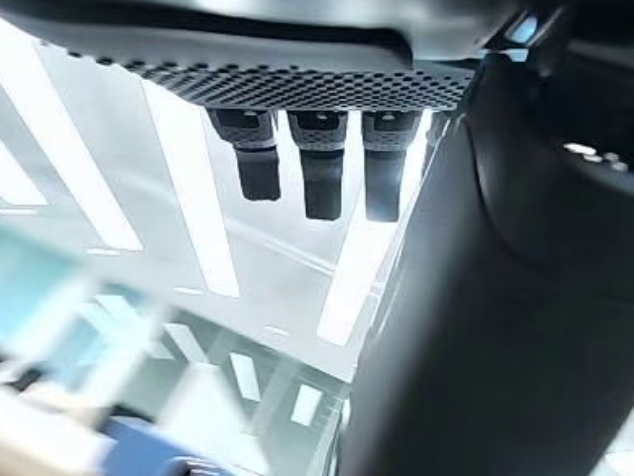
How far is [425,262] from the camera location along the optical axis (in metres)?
0.064

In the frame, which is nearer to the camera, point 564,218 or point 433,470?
point 564,218

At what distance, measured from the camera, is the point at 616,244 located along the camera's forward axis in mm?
49

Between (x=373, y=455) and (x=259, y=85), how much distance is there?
0.063m

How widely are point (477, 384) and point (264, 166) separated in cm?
13.3

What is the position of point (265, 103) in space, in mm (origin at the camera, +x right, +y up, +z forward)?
(-10, 28, 102)

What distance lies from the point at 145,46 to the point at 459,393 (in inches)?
2.32

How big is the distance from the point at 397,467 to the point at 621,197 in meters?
0.050

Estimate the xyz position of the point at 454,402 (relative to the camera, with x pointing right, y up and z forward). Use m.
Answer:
(0.018, -0.021, 0.065)

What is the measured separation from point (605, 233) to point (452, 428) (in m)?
0.033

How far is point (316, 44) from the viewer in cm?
5.9

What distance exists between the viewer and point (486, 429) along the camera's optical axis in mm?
65

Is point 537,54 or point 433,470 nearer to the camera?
point 537,54

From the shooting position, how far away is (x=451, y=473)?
0.070 metres

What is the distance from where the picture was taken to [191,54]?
64mm

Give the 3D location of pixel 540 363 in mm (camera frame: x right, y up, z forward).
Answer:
(27, -15, 58)

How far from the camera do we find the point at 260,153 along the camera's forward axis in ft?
0.564

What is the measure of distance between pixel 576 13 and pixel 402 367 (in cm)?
4.9

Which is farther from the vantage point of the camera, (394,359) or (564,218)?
(394,359)

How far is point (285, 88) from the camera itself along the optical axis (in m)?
0.088

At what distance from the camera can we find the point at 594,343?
5.5 cm
